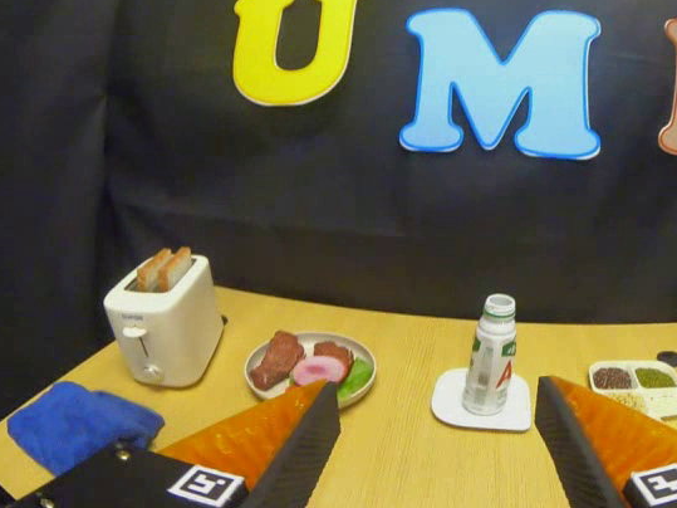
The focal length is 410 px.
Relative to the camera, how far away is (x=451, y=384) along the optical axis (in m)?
0.558

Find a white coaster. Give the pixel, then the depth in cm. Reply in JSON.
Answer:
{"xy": [486, 421], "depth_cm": 46.9}

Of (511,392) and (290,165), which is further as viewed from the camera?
(290,165)

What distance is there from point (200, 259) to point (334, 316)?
29.4 cm

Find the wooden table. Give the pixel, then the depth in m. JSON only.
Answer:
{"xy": [411, 483], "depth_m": 0.396}

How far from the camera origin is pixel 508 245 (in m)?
0.695

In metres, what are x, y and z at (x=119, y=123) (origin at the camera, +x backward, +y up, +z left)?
(-0.904, 0.350, 0.585)

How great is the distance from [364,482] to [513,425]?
0.206 metres

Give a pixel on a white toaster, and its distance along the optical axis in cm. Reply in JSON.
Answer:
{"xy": [165, 323], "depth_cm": 54.7}

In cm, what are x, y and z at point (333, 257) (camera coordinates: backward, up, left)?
(-82.8, -0.8, 1.1)

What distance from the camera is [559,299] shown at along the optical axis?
698mm

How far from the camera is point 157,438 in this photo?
1.553 feet

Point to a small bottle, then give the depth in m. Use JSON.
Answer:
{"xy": [492, 355], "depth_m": 0.441}

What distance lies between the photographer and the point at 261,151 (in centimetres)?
79.4

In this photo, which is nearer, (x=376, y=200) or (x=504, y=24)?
(x=504, y=24)

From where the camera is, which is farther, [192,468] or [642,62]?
[642,62]

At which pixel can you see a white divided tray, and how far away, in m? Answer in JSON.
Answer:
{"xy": [641, 387], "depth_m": 0.446}

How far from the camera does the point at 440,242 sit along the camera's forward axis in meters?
0.737

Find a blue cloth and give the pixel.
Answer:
(78,423)

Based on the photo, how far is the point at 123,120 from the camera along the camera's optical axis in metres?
0.896

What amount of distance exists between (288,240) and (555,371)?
57.8 centimetres

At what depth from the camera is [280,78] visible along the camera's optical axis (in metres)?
0.721

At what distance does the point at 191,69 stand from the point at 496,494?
39.19 inches
